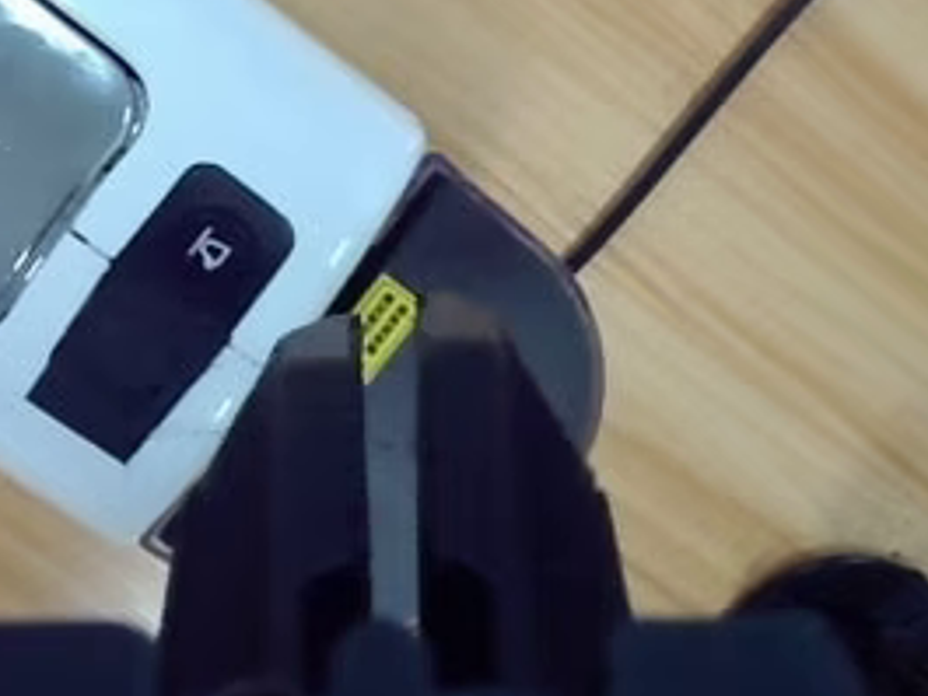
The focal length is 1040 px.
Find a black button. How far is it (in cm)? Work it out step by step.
Pixel: (187, 278)
Endpoints: (82, 431), (248, 189)
Size in the image = √((248 − 82)² + (431 − 189)²) = 293 px
True size ≈ 4.7 cm
Distance from the camera = focal length × true size ÷ size in the image = 1040 × 4.7 ÷ 293 = 16.7 cm
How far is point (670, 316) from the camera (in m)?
0.401
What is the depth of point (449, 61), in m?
0.378
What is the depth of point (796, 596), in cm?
41.8
